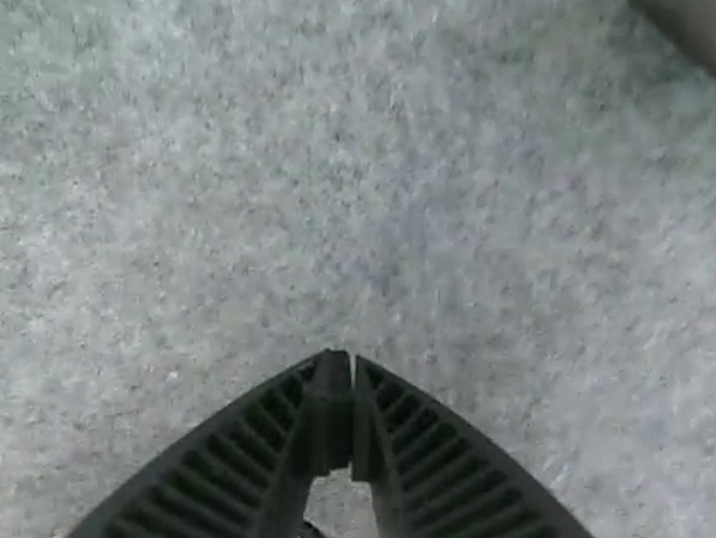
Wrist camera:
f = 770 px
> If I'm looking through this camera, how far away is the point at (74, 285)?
9.3 in
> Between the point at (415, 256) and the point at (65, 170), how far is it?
4.2 in
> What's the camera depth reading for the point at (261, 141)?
9.2 in
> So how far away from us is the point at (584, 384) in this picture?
9.8 in
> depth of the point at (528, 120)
9.3 in
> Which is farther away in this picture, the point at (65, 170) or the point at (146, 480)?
The point at (65, 170)
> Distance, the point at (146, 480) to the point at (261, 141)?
5.9 in
